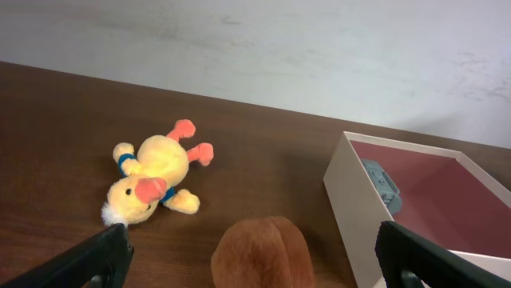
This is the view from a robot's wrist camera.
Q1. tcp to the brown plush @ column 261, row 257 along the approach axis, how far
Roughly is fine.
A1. around 0.06 m

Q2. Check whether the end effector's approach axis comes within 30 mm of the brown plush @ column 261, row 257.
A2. no

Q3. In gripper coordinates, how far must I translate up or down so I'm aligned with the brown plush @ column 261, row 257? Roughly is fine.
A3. 0.08 m down

